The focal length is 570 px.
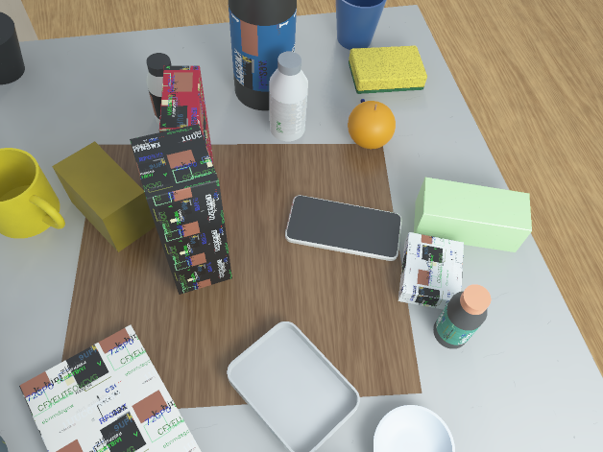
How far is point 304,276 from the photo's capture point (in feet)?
2.327

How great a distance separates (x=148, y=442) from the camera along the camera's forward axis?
59.3 cm

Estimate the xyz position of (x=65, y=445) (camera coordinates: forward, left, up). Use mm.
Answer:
(589, 237, -222)

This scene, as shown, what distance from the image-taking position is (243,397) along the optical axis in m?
0.621

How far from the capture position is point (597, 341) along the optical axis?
58.85 inches

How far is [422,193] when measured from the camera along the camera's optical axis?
2.400 ft

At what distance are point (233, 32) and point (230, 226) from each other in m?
0.254

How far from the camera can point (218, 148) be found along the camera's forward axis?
31.75 inches

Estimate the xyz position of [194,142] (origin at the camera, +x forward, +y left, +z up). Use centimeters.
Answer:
(54.7, 10.1, 7.9)

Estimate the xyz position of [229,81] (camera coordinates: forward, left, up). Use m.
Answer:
(0.875, 0.110, 0.222)

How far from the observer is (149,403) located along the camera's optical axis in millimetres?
613

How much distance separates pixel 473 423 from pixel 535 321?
15.7 cm

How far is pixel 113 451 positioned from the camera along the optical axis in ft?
1.928

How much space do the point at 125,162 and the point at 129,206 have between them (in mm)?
139

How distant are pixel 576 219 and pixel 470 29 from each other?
2.862 feet

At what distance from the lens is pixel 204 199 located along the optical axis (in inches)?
21.33

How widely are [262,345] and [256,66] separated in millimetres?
374
